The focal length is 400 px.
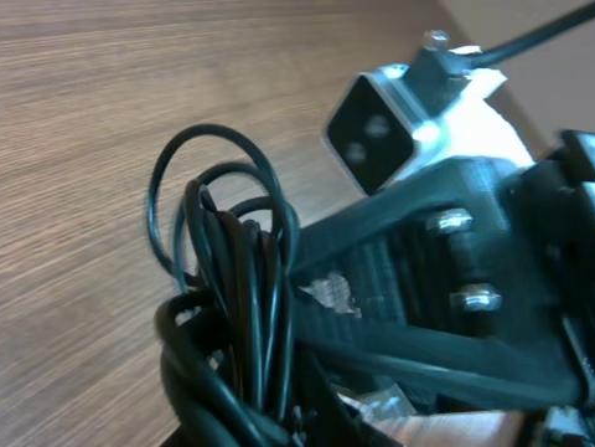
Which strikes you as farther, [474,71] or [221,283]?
[474,71]

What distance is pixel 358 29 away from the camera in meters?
0.54

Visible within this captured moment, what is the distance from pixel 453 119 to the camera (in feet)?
0.49

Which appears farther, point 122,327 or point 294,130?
point 294,130

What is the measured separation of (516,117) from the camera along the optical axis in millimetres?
705

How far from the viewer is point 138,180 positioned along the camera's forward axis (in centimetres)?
28.0

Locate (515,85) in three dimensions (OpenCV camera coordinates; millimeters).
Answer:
(385, -245, 732)

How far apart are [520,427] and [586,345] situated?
0.37 metres

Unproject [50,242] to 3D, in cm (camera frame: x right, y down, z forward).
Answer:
(-14.9, 1.2, 23.3)

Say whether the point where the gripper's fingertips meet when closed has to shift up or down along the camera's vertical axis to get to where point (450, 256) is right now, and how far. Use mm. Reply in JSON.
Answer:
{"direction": "up", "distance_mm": 25}

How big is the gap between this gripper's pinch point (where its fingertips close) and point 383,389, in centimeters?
4.2

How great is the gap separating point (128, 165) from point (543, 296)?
0.26 metres

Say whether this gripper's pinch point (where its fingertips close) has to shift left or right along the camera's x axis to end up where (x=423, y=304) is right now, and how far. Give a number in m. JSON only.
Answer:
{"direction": "right", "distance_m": 0.040}

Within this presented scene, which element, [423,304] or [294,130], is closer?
[423,304]

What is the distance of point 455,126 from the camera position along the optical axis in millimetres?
151

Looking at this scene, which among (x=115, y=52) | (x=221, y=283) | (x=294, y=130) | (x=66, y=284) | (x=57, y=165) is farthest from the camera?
(x=294, y=130)

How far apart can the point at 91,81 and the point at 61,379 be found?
21.0cm

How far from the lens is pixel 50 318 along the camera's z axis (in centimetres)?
21.8

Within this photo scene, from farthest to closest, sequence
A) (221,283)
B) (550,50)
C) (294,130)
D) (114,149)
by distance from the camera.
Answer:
(550,50) > (294,130) > (114,149) > (221,283)

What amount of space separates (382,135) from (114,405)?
0.20 m

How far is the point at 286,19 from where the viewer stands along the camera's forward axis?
1.506 feet

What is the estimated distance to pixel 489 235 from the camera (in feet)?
0.35

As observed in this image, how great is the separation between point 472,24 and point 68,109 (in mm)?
714

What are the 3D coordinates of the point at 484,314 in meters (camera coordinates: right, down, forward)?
(0.044, 0.022, 0.097)

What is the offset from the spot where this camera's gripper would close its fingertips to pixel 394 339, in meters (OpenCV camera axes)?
(0.029, -0.007, 0.001)

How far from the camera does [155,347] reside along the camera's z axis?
243 mm
